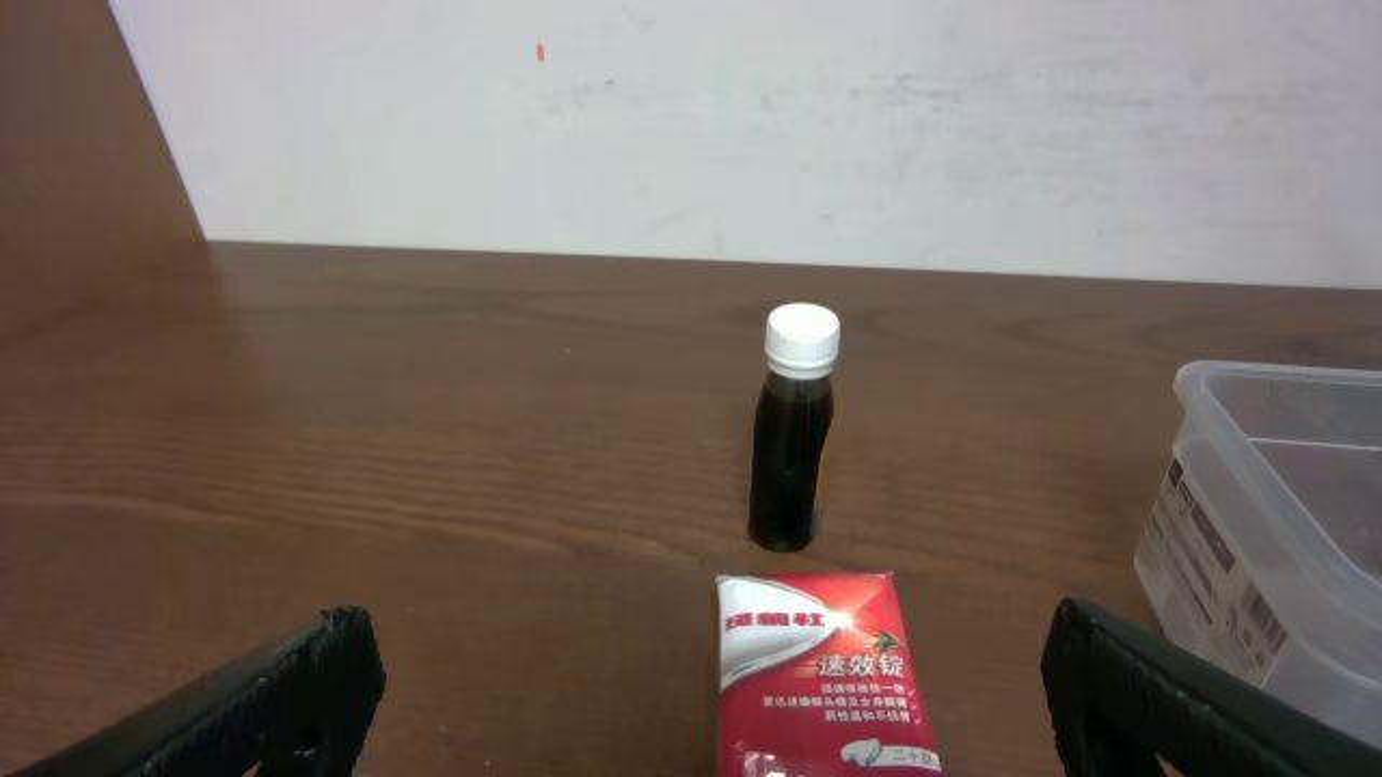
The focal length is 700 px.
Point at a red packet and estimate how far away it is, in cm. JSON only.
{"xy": [823, 709], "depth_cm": 22.4}
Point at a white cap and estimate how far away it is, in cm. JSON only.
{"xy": [804, 324], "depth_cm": 28.1}
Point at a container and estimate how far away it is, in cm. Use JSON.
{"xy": [1259, 549], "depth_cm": 22.8}
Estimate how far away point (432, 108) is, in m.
0.573
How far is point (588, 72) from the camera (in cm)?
54.1
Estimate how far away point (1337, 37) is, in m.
0.464
